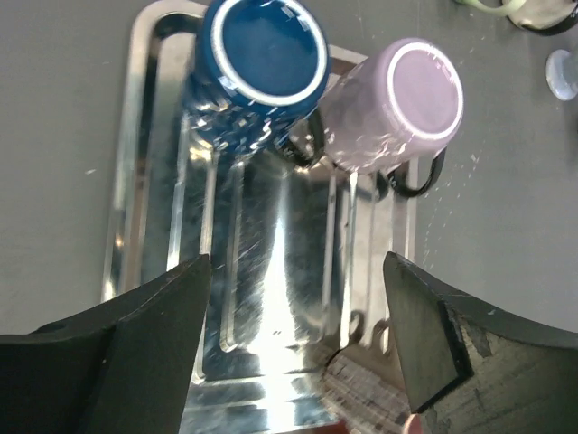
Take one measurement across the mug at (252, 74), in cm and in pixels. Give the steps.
Physical size ~ 7.9 cm
Edges: (192, 60), (322, 91)
Apparent size = sqrt((322 - 192)**2 + (91 - 60)**2) = 134 px
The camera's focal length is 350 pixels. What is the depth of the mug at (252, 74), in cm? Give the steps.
Distance from the camera = focal length * physical size / apparent size = 350 * 7.9 / 134 = 20.6 cm
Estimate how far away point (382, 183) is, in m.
0.336
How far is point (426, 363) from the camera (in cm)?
10.0
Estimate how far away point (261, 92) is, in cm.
20.1
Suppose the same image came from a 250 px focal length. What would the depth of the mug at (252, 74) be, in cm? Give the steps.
Distance from the camera = focal length * physical size / apparent size = 250 * 7.9 / 134 = 14.7 cm
